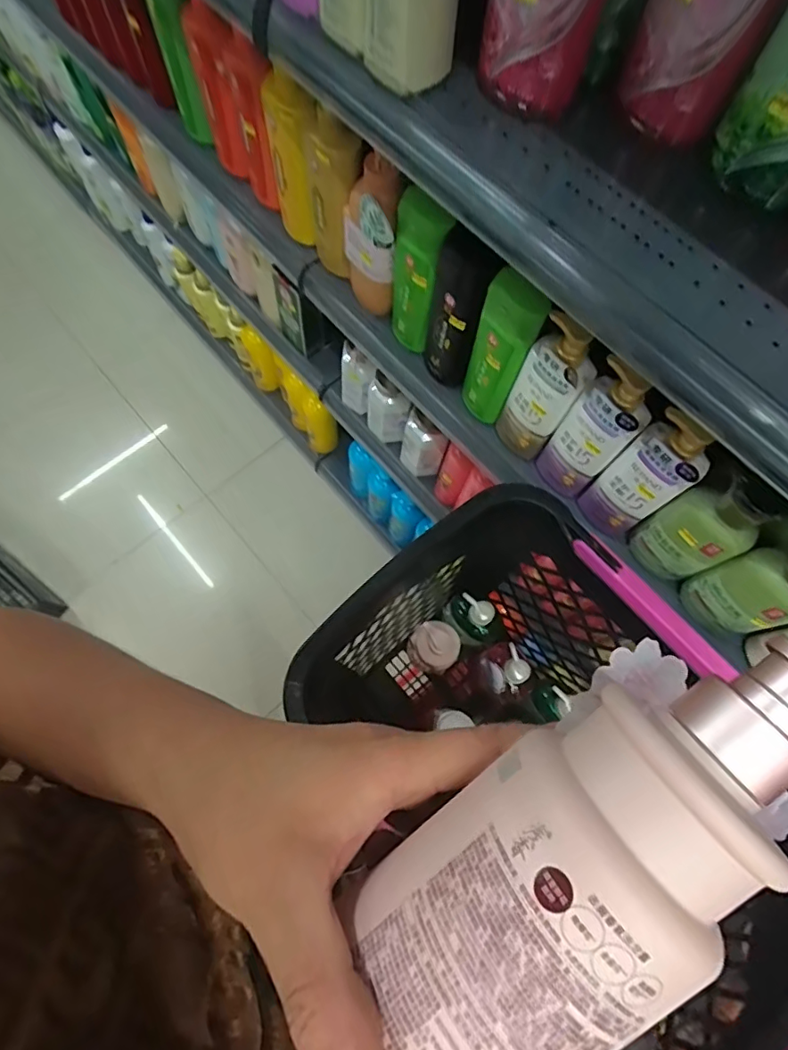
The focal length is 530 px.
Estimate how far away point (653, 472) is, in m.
0.575
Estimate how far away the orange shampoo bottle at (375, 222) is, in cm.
68.7
